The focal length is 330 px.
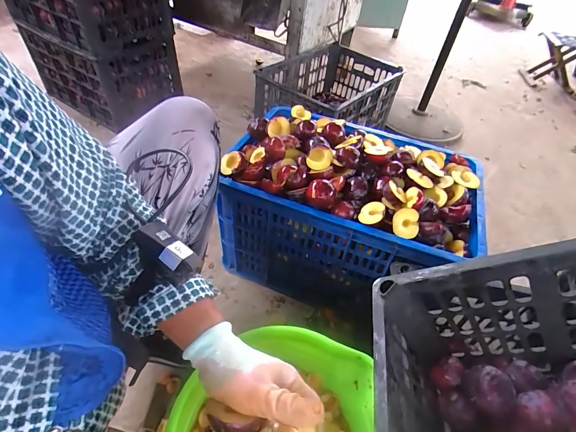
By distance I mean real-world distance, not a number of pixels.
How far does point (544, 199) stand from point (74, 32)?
1.560 m

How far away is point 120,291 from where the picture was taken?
1.155ft

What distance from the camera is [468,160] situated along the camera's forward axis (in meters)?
0.755

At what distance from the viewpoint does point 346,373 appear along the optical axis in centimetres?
49.2

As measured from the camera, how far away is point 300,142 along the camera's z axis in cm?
70.6

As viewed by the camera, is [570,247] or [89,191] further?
[570,247]

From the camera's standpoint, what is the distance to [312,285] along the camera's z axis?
2.548 ft

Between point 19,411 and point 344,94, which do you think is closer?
point 19,411

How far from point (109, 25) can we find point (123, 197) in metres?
0.912

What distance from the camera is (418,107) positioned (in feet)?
4.791

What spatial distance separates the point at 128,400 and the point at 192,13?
51.36 inches

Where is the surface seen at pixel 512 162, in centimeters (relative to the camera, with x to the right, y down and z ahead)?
(87.3, -20.6, 127.3)

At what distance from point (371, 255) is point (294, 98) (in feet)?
1.931

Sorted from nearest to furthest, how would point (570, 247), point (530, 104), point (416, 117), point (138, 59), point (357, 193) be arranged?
point (570, 247)
point (357, 193)
point (138, 59)
point (416, 117)
point (530, 104)

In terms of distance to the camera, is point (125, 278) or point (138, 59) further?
point (138, 59)

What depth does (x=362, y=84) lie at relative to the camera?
1.351 metres

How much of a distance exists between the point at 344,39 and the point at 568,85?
1388 millimetres

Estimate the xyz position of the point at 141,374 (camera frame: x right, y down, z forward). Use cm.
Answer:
(-29.4, 31.9, 65.7)

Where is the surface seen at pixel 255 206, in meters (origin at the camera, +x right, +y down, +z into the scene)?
(-0.065, -0.019, 0.657)

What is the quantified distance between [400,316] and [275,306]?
0.422 meters

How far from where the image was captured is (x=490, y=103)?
1.691 meters

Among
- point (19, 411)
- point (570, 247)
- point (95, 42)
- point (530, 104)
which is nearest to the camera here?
point (19, 411)

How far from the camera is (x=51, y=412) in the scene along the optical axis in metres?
0.251
